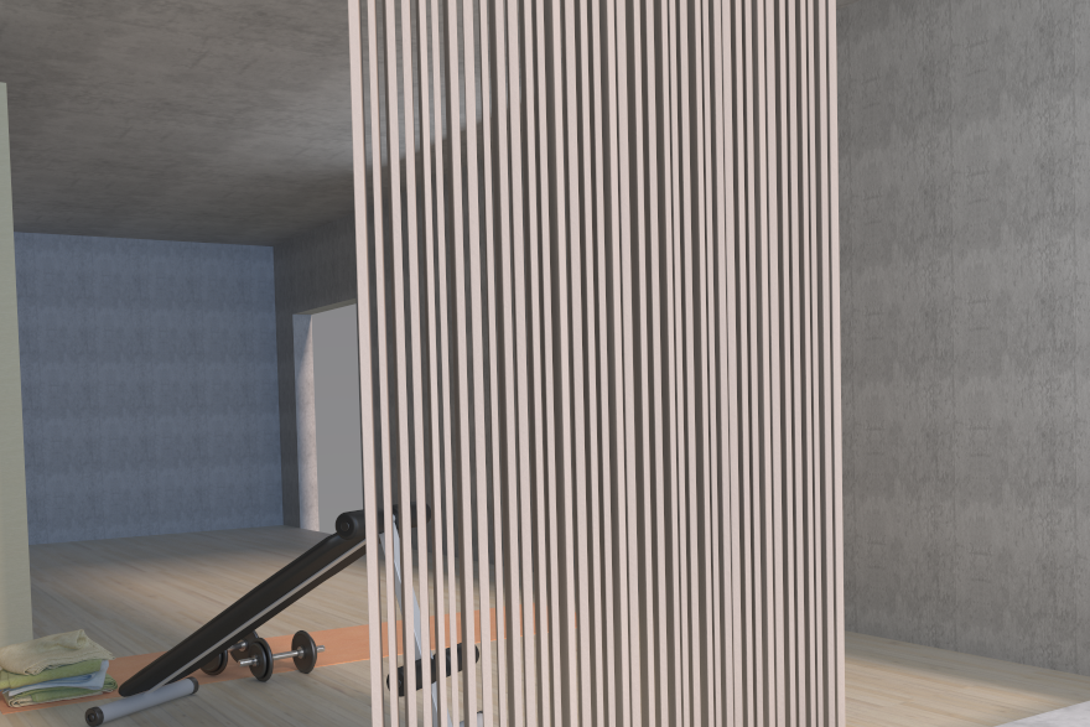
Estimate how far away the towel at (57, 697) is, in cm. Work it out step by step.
Edges: (8, 704), (107, 689)
True size: about 39.0 cm
Size in pixels = sqrt((107 - 8)^2 + (704 - 689)^2) = 100 px
Focal length: about 1100 px
Distance = focal length * true size / size in pixels = 1100 * 39.0 / 100 = 429.0 cm
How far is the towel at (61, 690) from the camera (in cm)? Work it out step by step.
Edges: (7, 700), (116, 683)
True size: about 43.0 cm
Size in pixels = sqrt((116 - 7)^2 + (700 - 683)^2) = 110 px
Distance = focal length * true size / size in pixels = 1100 * 43.0 / 110 = 430.0 cm
